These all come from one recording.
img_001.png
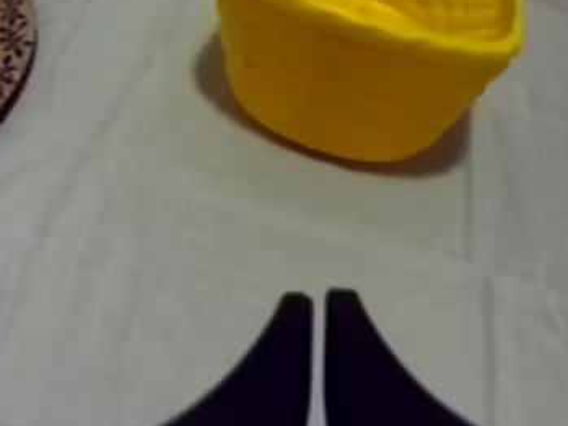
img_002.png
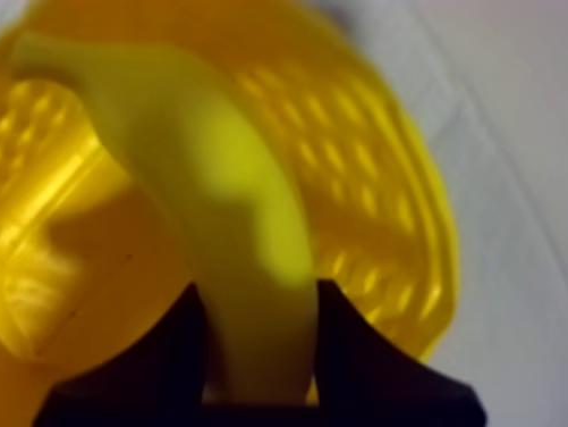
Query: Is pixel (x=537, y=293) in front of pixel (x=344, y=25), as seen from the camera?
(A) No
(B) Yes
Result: A
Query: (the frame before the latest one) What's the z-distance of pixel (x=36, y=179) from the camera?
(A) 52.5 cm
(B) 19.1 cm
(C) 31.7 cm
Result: C
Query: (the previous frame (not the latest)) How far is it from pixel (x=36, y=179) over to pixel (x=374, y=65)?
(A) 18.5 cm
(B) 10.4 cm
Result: A
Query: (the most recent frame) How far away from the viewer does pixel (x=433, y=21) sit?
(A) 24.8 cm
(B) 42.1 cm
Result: A
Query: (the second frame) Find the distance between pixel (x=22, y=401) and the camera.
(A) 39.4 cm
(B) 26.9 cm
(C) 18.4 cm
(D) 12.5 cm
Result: C
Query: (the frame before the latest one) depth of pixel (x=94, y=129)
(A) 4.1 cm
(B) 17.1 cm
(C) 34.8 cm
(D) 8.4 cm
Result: C
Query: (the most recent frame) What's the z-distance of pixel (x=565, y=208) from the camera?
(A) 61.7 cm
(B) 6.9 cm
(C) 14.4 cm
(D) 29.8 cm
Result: D
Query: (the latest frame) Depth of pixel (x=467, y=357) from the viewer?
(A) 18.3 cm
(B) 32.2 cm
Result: B
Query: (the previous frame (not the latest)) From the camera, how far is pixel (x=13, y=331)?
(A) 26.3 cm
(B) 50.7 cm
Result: A
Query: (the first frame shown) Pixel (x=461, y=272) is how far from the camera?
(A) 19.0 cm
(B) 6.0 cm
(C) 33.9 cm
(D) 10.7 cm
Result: C
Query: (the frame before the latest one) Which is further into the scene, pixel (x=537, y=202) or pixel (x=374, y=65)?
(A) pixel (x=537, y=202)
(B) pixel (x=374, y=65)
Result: A
